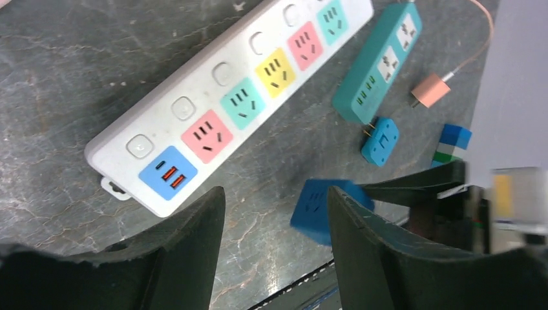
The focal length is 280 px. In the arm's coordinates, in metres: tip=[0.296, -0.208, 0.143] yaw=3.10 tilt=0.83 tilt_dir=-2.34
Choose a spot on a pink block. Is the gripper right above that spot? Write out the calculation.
Pink block: at (208, 135)
Spot straight below the gripper: (201, 149)
Offset right in the picture ~ 0.007 m
Offset up in the picture ~ 0.010 m
Picture right, in the arm's axes = (cos(yaw), sin(yaw)) = (cos(3.10), sin(3.10)) = (-0.999, 0.042)
Picture up, in the arm's axes = (-sin(yaw), cos(yaw)) = (-0.042, -0.999)
Move = offset right * picture right + offset up * picture up = 0.007 * (-0.999, 0.042) + 0.010 * (-0.042, -0.999) = (-0.007, -0.010) m
Target = tip + move = (0.296, -0.208) + (-0.007, -0.010) = (0.289, -0.218) m
Length of the move = sqrt((-0.007)**2 + (-0.010)**2) = 0.012 m
Lined up (within 0.02 m)? 0.012 < 0.02, so yes
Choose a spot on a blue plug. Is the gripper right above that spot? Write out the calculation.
Blue plug: at (379, 145)
Spot straight below the gripper: (201, 149)
Offset right in the picture ~ 0.272 m
Offset up in the picture ~ -0.044 m
Picture right, in the arm's axes = (cos(yaw), sin(yaw)) = (cos(3.10), sin(3.10)) = (-0.999, 0.042)
Picture up, in the arm's axes = (-sin(yaw), cos(yaw)) = (-0.042, -0.999)
Move = offset right * picture right + offset up * picture up = 0.272 * (-0.999, 0.042) + (-0.044) * (-0.042, -0.999) = (-0.270, 0.055) m
Target = tip + move = (0.296, -0.208) + (-0.270, 0.055) = (0.026, -0.153) m
Length of the move = sqrt((-0.270)**2 + 0.055**2) = 0.276 m
Lined up (within 0.02 m)? 0.276 >= 0.02, so no
